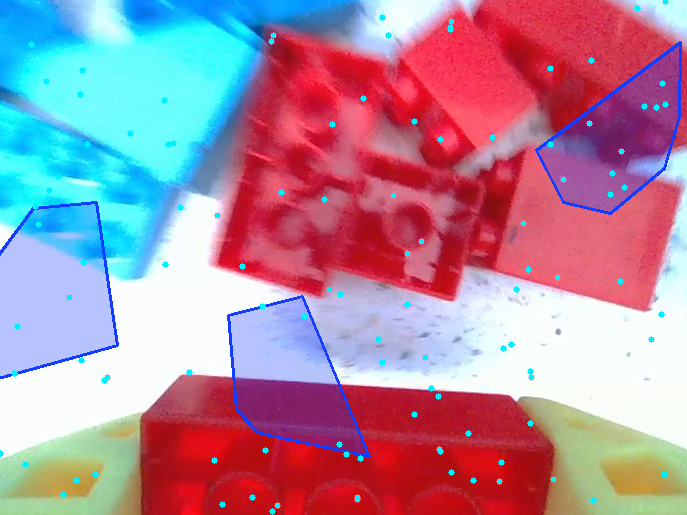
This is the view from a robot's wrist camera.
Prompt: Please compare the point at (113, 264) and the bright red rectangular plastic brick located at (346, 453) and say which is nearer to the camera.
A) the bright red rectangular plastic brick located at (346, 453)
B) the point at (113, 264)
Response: A

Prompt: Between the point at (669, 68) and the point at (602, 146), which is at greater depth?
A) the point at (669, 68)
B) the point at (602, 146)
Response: B

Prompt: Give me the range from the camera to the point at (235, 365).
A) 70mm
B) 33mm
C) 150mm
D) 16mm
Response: C

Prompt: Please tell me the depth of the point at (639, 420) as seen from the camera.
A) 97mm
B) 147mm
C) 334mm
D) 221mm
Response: B

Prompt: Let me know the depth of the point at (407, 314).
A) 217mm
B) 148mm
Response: B

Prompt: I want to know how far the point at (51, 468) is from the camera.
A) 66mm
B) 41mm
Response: A

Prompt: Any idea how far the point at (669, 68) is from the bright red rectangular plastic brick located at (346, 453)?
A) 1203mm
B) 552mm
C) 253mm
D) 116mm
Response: D

